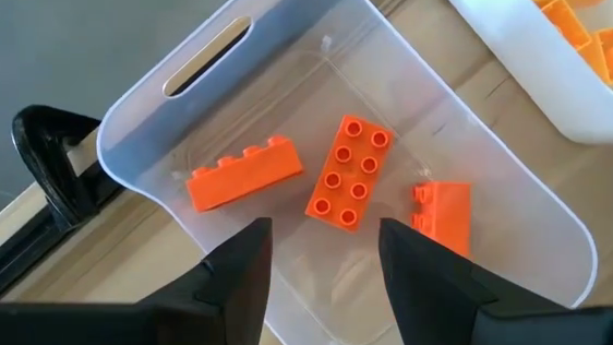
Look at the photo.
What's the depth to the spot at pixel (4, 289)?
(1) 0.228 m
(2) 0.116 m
(1)

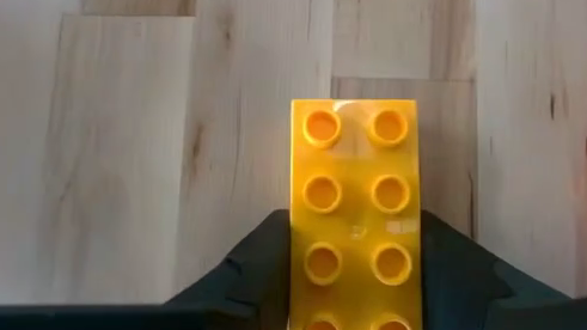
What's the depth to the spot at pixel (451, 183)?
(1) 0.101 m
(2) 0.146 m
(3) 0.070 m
(1)

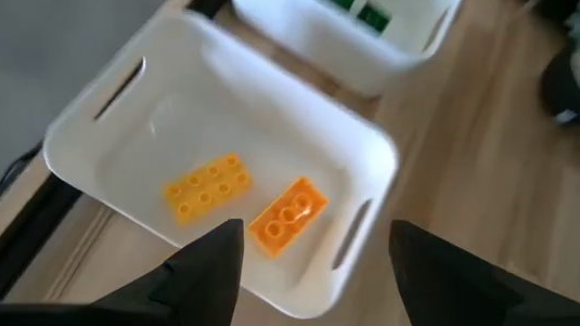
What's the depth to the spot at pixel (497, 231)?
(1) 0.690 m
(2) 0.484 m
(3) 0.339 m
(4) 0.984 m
(3)

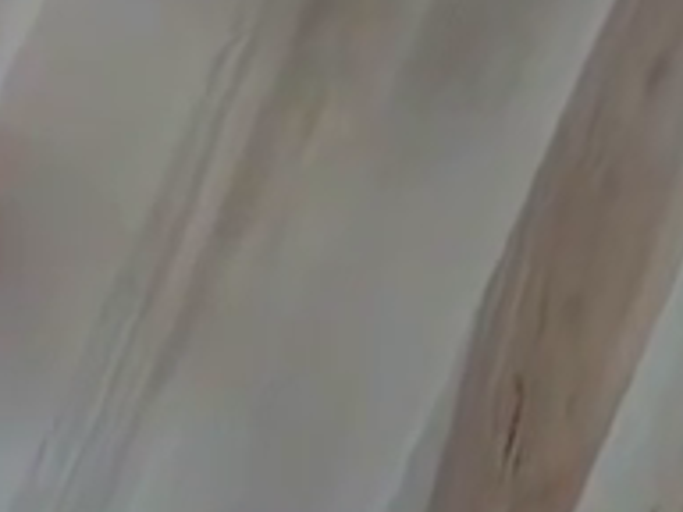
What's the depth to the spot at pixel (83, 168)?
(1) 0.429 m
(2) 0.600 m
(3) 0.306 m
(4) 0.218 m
(3)

